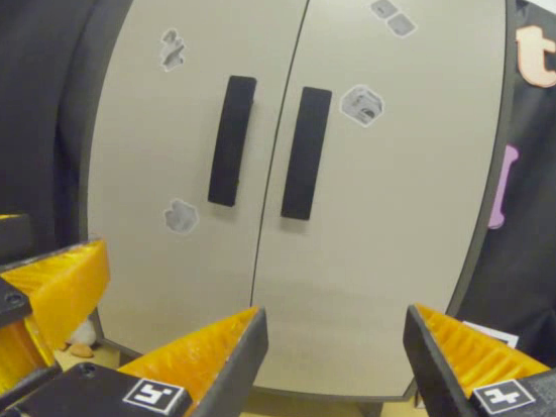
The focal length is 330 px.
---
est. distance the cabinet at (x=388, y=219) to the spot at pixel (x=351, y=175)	6.3 centimeters.
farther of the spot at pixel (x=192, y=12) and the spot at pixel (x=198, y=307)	The spot at pixel (x=198, y=307).
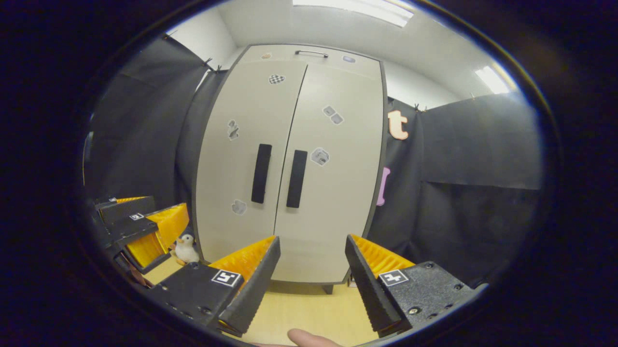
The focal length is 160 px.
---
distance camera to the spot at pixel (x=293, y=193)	32.4 centimeters.
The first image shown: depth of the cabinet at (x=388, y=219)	30.5 centimeters.
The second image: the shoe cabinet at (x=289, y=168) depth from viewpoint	32.7 centimeters.
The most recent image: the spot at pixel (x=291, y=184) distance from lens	32.2 centimeters.
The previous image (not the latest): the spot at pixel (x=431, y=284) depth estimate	31.4 centimeters.
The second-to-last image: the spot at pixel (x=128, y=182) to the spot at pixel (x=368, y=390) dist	41.5 centimeters.
